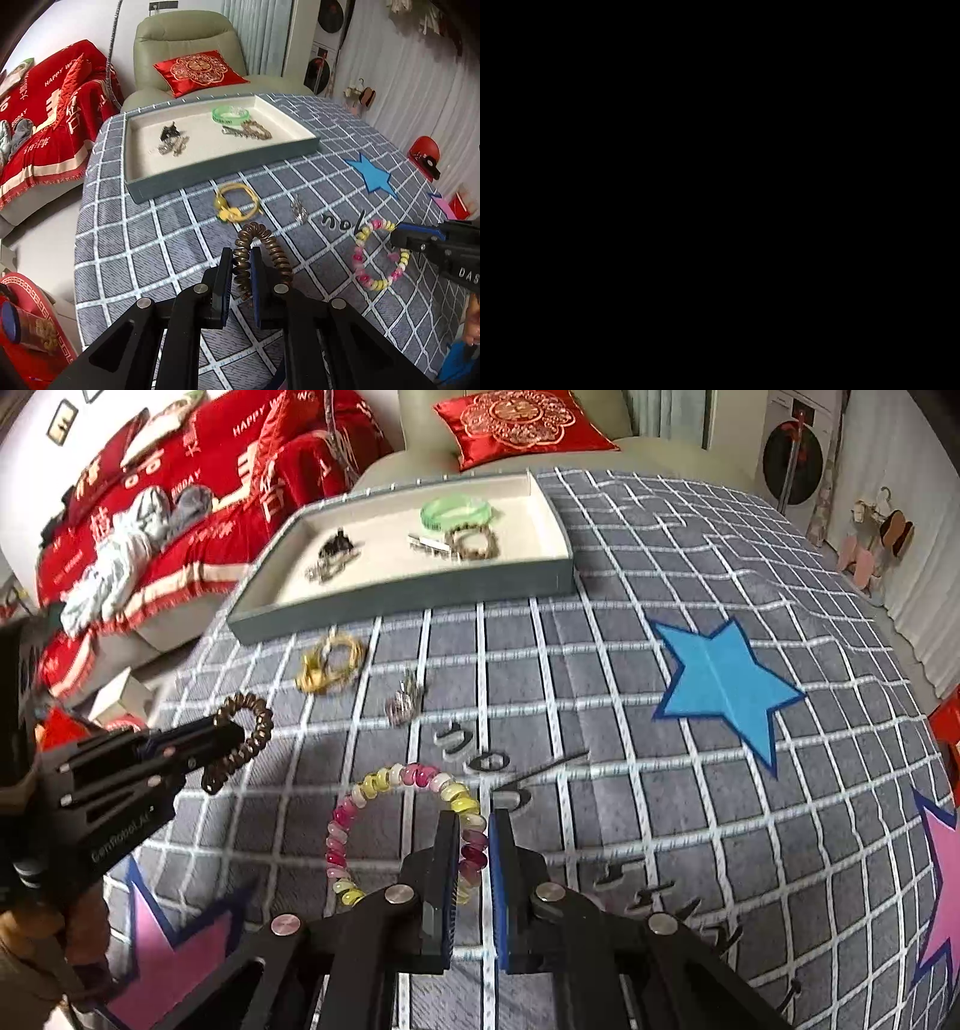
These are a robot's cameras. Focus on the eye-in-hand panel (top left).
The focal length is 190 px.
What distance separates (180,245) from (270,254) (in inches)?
3.56

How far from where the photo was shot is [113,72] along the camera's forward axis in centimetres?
82.8

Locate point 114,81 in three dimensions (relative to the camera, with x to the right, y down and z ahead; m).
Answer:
(-0.900, -0.869, 0.843)

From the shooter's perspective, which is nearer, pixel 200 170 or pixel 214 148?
pixel 200 170

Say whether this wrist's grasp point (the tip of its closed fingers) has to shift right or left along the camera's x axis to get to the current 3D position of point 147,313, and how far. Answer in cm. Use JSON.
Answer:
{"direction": "left", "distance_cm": 3.6}

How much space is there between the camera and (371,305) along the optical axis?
0.450ft

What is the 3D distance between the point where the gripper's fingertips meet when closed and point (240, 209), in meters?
0.079

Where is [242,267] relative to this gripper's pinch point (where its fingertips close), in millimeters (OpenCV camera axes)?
(0, 4, -18)

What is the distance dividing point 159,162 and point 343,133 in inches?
16.00

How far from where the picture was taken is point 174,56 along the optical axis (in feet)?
2.653

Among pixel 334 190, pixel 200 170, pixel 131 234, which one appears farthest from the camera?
pixel 334 190

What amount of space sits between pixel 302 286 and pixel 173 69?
3.506 ft

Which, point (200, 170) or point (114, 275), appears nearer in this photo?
point (114, 275)

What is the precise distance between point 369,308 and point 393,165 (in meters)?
0.361

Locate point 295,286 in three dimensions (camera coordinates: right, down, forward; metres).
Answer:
(0.049, 0.073, 0.153)

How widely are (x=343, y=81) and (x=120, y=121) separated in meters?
2.573

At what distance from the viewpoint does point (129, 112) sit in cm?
36.2

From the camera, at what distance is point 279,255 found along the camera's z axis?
0.124 m

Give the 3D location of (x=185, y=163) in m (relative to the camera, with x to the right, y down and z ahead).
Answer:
(-0.079, -0.057, 0.241)

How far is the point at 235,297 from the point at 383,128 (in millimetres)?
2530

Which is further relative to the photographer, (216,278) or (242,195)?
(242,195)

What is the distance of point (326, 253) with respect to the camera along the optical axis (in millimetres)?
177

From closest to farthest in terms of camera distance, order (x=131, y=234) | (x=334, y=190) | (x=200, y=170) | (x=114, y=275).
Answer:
1. (x=114, y=275)
2. (x=131, y=234)
3. (x=200, y=170)
4. (x=334, y=190)

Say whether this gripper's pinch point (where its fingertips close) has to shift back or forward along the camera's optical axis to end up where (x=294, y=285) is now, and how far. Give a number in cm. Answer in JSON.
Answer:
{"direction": "forward", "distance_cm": 2.3}

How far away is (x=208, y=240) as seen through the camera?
0.578ft

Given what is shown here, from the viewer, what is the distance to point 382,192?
25.4cm

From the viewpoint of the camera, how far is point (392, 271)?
16.2cm
